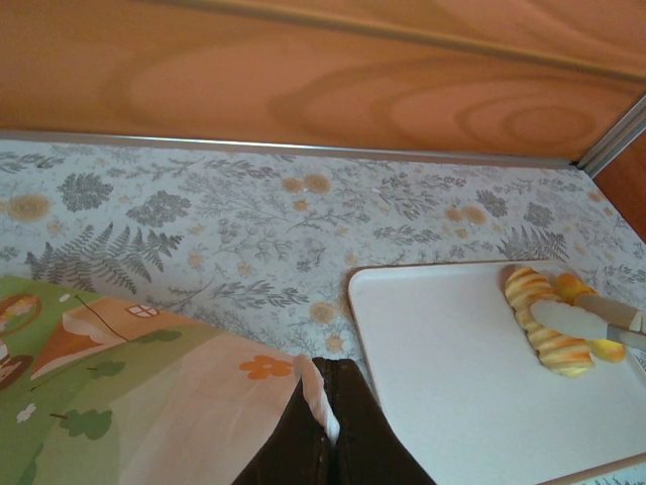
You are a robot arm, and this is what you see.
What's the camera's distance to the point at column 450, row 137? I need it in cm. 73 centimetres
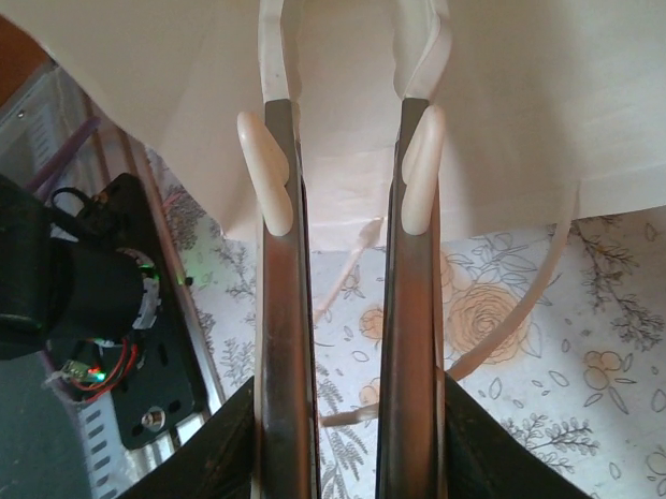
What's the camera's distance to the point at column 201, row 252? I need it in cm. 30 centimetres
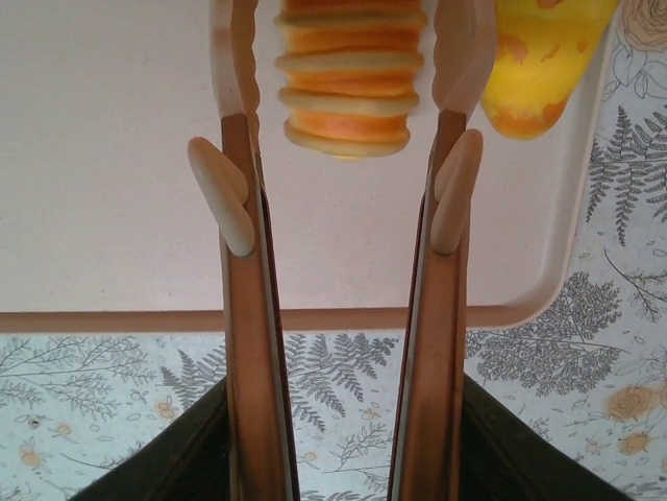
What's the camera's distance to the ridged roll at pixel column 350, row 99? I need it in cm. 16 centimetres
